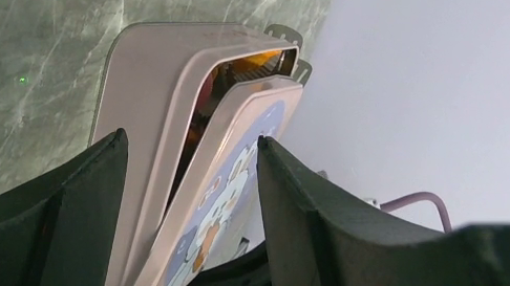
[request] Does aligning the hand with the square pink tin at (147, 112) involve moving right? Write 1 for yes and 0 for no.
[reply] 0
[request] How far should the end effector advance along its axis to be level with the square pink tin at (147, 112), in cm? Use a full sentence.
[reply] Moving straight along its axis, the tool tip reaches the level of the square pink tin at (147, 112) after 4.6 cm.
